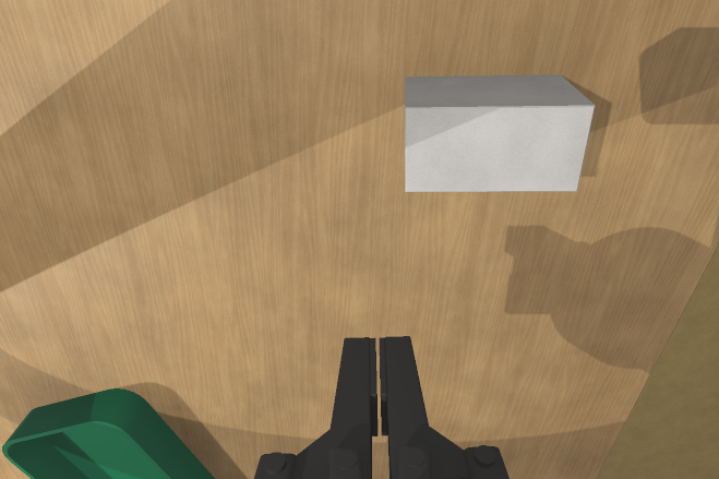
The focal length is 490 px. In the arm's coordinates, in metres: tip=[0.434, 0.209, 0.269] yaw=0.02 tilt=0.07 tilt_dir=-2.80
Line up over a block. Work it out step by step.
Block: at (494, 133)
Spot straight below the gripper: (391, 150)
Error right in the image ≈ 0.048 m
Error up in the image ≈ 0.030 m
Image right, in the arm's axes = (cos(yaw), sin(yaw)) = (cos(0.02), sin(0.02)) = (1.000, 0.020)
Image up, in the arm's axes = (-sin(yaw), cos(yaw)) = (-0.020, 1.000)
Move = error right × image right + error up × image up = 0.048 × (1.000, 0.020) + 0.030 × (-0.020, 1.000) = (0.047, 0.031) m
Target = tip + move = (0.434, 0.209) + (0.047, 0.031) = (0.481, 0.240) m
Length of the move = √(0.047² + 0.031²) = 0.056 m
Lined up to begin with (within 0.02 m)? 0.056 ≥ 0.02, so no
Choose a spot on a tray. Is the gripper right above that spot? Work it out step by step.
Tray: at (112, 464)
Spot straight below the gripper: (391, 150)
Error right in the image ≈ -0.259 m
Error up in the image ≈ -0.305 m
Image right, in the arm's axes = (cos(yaw), sin(yaw)) = (cos(0.02), sin(0.02)) = (1.000, 0.020)
Image up, in the arm's axes = (-sin(yaw), cos(yaw)) = (-0.020, 1.000)
Move = error right × image right + error up × image up = -0.259 × (1.000, 0.020) + (-0.305) × (-0.020, 1.000) = (-0.253, -0.310) m
Target = tip + move = (0.434, 0.209) + (-0.253, -0.310) = (0.181, -0.101) m
Length of the move = √((-0.253)² + (-0.310)²) = 0.400 m
Lined up (within 0.02 m)? 0.400 ≥ 0.02, so no
